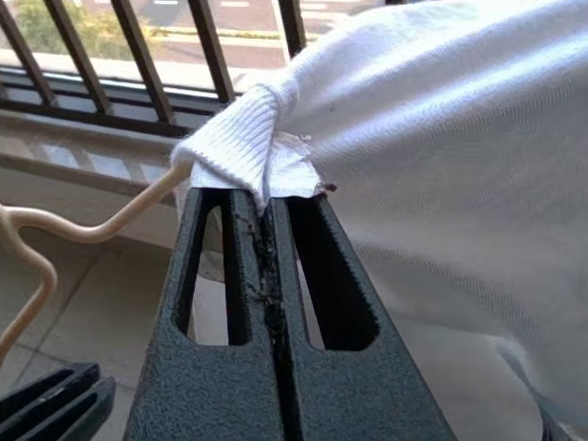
Taking depth into account, what's the distance between point (143, 286) and point (86, 283) in cm?
Answer: 12.5 centimeters.
Tell me the distance between point (83, 115) and point (30, 361). (Unit: cm)
Answer: 46.0 centimeters.
What's the depth of point (76, 127) in this frame in cm?
Answer: 108.0 centimeters.
I'd like to know which is nearer the camera: point (98, 142) or point (86, 283).
Answer: Point (98, 142).
